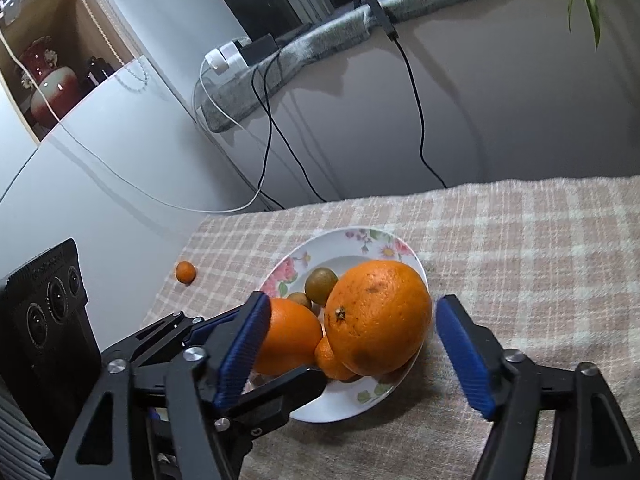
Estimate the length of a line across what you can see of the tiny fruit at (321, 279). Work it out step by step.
True span ≈ 3.3 cm
Edges: (311, 300), (328, 268)
Span in the image = √((328 - 311)² + (300 - 268)²) = 36 px
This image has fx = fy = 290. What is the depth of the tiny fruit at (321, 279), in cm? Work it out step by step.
Distance = focal length · true span / span in the image = 290 · 3.3 / 36 = 26.6 cm
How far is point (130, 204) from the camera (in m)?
0.442
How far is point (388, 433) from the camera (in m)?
0.161
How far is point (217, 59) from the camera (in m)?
0.417
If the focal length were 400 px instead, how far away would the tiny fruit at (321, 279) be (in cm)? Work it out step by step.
Distance = focal length · true span / span in the image = 400 · 3.3 / 36 = 36.7 cm
